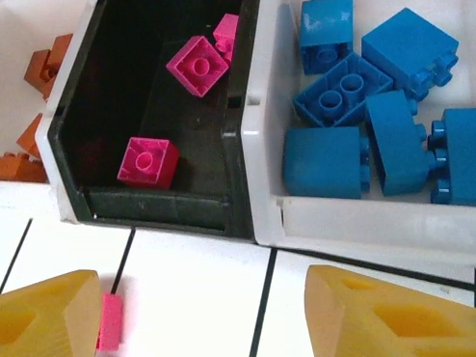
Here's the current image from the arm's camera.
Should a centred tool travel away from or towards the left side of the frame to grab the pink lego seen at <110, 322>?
towards
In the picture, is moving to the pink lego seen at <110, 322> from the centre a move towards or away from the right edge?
away from
